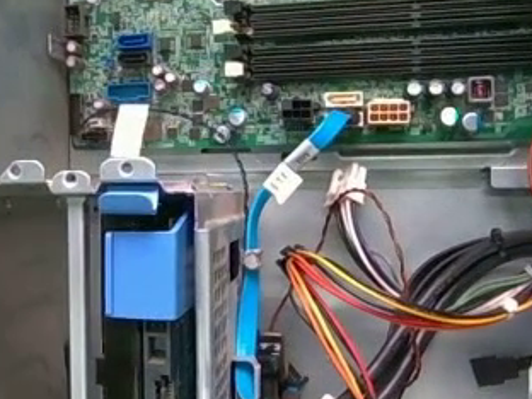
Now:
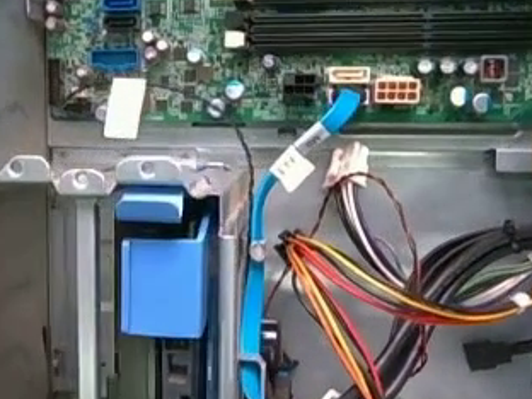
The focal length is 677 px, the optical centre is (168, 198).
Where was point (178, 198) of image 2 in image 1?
[153, 193]
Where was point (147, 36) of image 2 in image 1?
[157, 70]
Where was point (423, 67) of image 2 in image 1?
[412, 89]
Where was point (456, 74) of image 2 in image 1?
[445, 95]
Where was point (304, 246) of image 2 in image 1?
[301, 259]
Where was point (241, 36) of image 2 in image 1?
[240, 66]
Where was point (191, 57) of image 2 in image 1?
[197, 87]
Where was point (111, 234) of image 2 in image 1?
[99, 230]
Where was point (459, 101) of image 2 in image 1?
[450, 121]
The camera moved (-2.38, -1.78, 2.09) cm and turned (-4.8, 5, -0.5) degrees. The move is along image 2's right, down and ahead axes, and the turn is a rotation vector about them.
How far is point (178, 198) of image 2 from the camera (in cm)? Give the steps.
Match in image 1: (153, 193)
Lens distortion: small
With the camera's turn undone = (153, 193) rotated by (4.8, -5, 0.5) degrees = (94, 135)
Shift in x = 94 − 178 = -84 px
Pixels from centre = 94 − 168 = -74 px
Depth = (focal length × move right − pixels from centre × move ahead) / shift = (677 × (-2.38) − (-74) × 2.09) / (-84) = (-1611.26 − (-154.66)) / (-84) = -1456.6 / (-84) = 17.3 cm
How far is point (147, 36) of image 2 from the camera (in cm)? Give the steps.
Match in image 1: (157, 70)
Lens distortion: small
With the camera's turn undone = (157, 70) rotated by (4.8, -5, 0.5) degrees = (98, 9)
Shift in x = 98 − 147 = -49 px
Pixels from centre = 98 − 168 = -70 px
Depth = (focal length × move right − pixels from centre × move ahead) / shift = (677 × (-2.38) − (-70) × 2.09) / (-49) = (-1611.26 − (-146.3)) / (-49) = -1464.96 / (-49) = 29.9 cm
